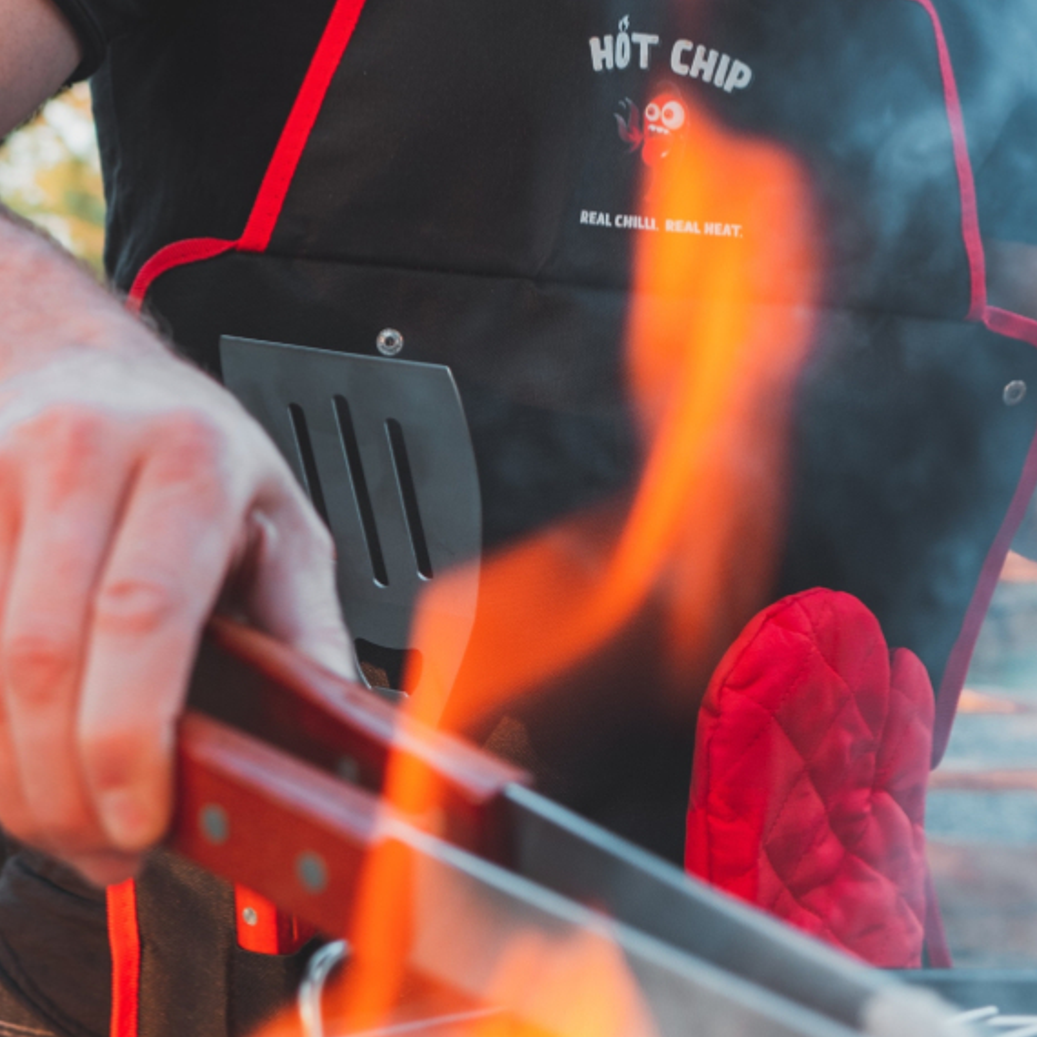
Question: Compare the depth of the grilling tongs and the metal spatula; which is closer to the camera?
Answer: The grilling tongs.

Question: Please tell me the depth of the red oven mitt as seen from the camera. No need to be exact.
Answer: 92cm.

